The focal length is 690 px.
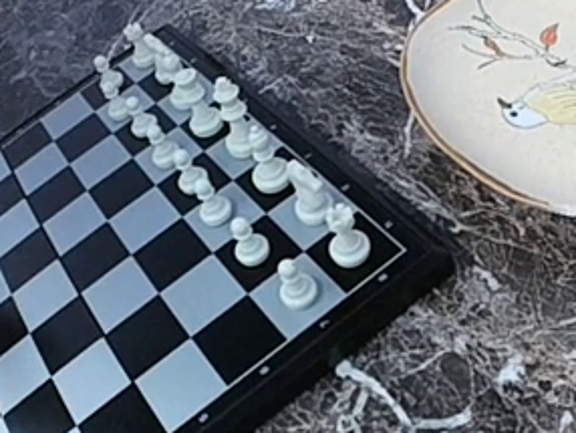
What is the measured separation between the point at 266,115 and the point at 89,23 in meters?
0.243

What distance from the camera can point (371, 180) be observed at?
34.8cm

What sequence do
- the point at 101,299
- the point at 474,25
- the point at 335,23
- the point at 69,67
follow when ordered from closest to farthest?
the point at 101,299
the point at 474,25
the point at 335,23
the point at 69,67

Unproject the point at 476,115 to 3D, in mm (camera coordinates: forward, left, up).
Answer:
(341, -95, 52)

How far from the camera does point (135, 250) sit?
33.8 cm

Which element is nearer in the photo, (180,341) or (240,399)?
(240,399)

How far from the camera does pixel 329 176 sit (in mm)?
335

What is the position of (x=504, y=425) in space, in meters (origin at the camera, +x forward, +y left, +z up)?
(0.251, -0.084, -0.081)

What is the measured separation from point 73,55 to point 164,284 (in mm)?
269

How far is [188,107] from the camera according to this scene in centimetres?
39.6

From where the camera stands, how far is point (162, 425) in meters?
0.274

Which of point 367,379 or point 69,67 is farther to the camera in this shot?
point 69,67

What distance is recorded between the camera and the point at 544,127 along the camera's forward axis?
326 mm

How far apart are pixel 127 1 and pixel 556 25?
1.111ft

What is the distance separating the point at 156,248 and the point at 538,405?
0.630 ft

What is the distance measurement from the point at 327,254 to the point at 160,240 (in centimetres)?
8.7

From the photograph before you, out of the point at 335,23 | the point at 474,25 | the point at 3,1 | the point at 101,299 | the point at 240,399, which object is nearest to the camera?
the point at 240,399

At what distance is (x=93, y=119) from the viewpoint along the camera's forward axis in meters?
0.419

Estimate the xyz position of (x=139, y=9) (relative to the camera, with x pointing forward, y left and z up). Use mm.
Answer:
(526, 118, 165)

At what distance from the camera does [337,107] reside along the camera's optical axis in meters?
0.389

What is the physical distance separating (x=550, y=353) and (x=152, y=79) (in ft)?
0.957

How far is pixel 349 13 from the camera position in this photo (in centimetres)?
44.6
